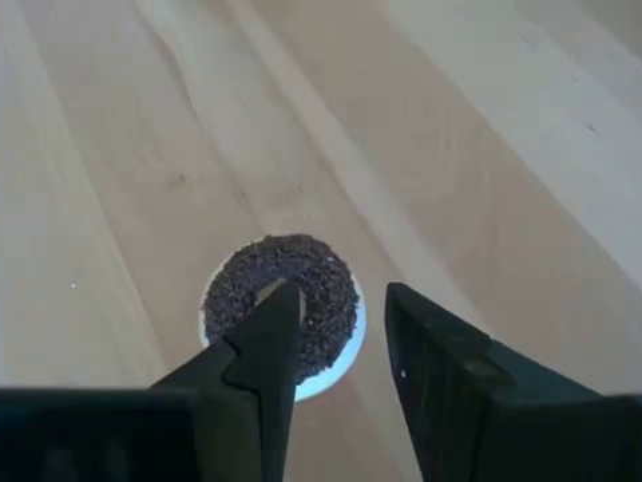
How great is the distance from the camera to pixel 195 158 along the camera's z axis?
168 mm

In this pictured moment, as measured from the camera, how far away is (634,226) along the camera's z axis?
151 millimetres

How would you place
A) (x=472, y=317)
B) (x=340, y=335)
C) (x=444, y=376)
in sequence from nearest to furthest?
(x=444, y=376) → (x=340, y=335) → (x=472, y=317)

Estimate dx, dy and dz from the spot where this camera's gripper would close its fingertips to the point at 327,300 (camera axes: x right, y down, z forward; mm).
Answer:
(-4, -2, 15)

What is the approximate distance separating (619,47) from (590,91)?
1.06 inches

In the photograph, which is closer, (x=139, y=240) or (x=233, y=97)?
(x=139, y=240)

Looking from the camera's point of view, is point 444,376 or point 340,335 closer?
point 444,376

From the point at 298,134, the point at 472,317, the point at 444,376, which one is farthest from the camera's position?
the point at 298,134

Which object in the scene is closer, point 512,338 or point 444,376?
point 444,376

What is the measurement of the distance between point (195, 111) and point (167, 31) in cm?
4.9

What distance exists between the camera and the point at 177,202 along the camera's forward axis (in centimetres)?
16.1

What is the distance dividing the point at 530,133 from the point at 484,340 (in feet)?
0.387

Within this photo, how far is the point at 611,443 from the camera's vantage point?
0.041 m

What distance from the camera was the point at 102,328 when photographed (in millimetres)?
145

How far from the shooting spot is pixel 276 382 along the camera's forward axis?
0.071 meters

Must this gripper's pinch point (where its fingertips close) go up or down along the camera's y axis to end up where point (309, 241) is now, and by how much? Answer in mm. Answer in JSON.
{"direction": "up", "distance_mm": 19}

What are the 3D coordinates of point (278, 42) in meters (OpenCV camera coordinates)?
(-0.018, -0.086, 0.188)

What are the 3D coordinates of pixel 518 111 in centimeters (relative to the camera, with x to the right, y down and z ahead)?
(7.6, -5.0, 17.0)

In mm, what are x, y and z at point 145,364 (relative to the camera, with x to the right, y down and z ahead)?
(-58, 41, 140)

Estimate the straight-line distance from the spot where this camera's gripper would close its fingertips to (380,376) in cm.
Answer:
3.8

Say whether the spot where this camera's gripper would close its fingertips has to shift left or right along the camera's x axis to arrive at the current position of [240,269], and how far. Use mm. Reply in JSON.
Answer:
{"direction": "left", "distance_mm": 30}

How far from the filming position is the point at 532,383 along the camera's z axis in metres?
0.063

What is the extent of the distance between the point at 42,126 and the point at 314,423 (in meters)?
0.162

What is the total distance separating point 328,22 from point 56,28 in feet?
0.418

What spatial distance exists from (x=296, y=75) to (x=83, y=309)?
122 mm

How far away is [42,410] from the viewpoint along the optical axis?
0.110 ft

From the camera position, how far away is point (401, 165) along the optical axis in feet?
0.535
